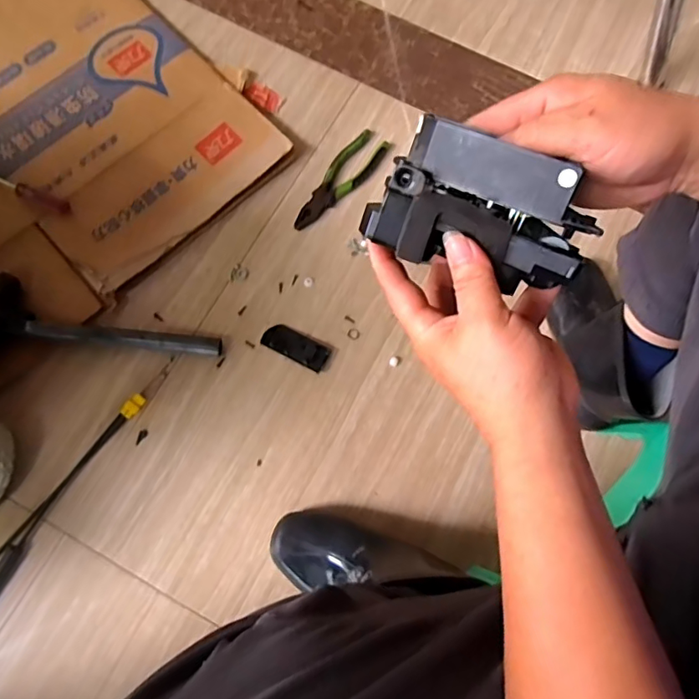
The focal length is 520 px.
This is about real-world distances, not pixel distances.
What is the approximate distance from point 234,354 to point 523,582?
1.811 feet

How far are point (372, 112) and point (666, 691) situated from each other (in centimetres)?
82.3

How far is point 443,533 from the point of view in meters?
0.673

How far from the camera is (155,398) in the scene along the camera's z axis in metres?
0.720

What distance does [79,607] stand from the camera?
0.668 m

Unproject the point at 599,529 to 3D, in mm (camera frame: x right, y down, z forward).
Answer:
(125, 90, 259)

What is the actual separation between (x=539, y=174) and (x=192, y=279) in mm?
586

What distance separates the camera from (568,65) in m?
0.874

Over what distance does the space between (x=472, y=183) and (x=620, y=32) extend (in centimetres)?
84.8

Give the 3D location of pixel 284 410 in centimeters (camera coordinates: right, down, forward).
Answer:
(-9.0, 8.4, 71.5)

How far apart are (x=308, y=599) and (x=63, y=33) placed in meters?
0.976

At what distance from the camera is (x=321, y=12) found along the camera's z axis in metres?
0.899

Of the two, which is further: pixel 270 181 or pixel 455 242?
pixel 270 181

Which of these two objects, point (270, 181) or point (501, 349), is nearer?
point (501, 349)

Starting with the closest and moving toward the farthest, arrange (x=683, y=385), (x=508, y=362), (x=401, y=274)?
(x=508, y=362) < (x=401, y=274) < (x=683, y=385)

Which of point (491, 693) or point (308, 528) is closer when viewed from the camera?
point (491, 693)

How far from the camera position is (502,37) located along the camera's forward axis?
0.886 metres

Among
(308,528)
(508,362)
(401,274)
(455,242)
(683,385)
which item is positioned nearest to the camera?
(508,362)

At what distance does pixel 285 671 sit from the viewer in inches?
10.22

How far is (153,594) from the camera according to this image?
2.168 feet

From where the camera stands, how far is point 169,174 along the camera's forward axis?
0.793m

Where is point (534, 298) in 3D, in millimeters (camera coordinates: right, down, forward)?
(120, -33, 334)

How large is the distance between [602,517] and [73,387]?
0.688 metres
